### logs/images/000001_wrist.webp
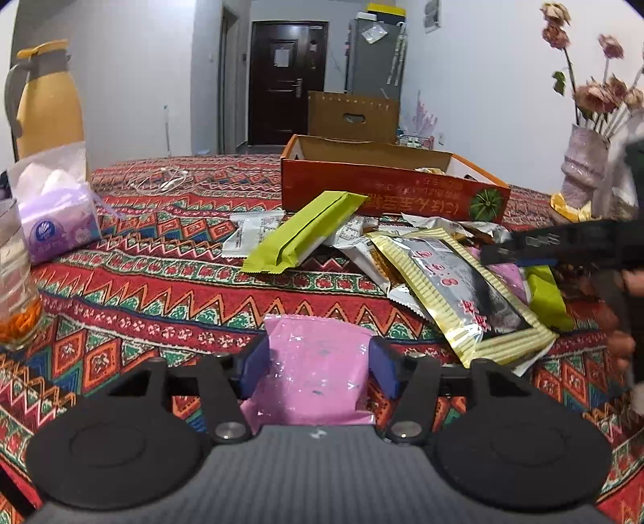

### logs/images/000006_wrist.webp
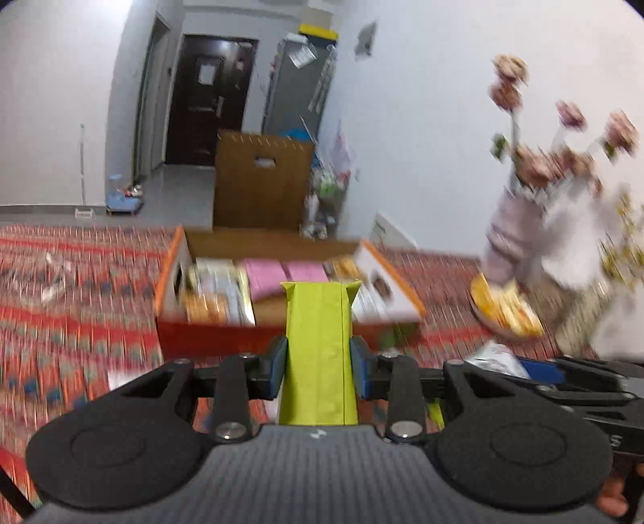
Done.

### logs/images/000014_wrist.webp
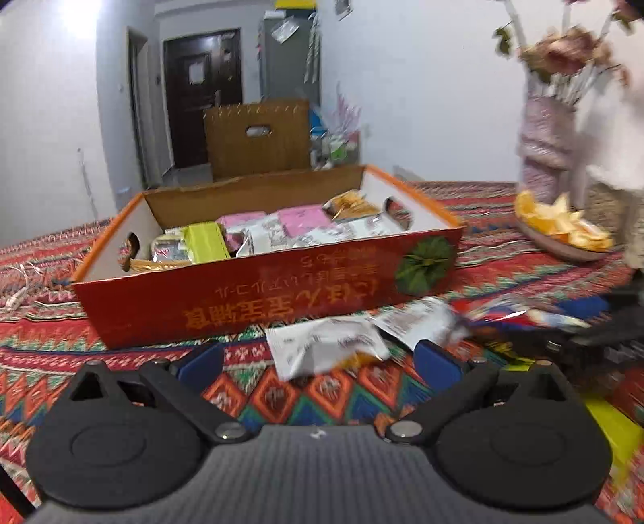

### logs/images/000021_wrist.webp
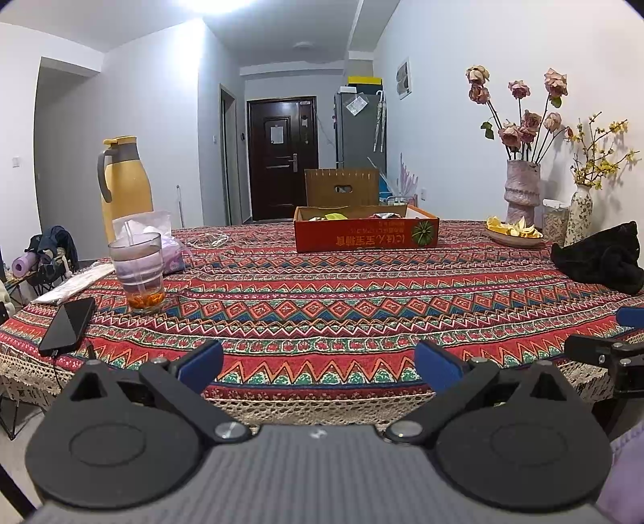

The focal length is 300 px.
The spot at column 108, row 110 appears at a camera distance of 2453 mm.
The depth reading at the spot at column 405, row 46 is 2026 mm.
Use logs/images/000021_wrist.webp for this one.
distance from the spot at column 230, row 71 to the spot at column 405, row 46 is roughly 2719 mm
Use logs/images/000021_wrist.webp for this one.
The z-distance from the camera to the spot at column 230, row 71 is 3558 mm.
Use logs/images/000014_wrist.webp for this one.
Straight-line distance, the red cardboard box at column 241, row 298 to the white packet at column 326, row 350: 72 mm.
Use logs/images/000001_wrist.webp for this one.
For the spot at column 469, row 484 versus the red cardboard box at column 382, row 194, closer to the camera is the spot at column 469, row 484.
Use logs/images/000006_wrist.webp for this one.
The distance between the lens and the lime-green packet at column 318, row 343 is 147 mm.
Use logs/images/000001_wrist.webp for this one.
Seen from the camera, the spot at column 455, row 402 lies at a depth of 161 mm.
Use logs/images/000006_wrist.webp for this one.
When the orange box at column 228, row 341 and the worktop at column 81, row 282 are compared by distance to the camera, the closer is the orange box.
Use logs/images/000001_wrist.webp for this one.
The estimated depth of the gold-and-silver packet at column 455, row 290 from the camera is 211 mm.
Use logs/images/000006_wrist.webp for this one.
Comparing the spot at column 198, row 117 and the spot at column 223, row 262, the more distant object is the spot at column 198, row 117.
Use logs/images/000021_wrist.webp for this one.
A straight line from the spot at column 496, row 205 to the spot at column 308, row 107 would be 4258 mm long.
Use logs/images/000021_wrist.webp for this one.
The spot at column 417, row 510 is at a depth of 36 mm.
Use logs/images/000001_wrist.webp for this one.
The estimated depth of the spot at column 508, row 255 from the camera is 193 mm.
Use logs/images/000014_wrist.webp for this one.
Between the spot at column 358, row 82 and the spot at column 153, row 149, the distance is 2903 mm.
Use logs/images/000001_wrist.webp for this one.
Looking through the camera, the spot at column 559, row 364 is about 182 mm away.
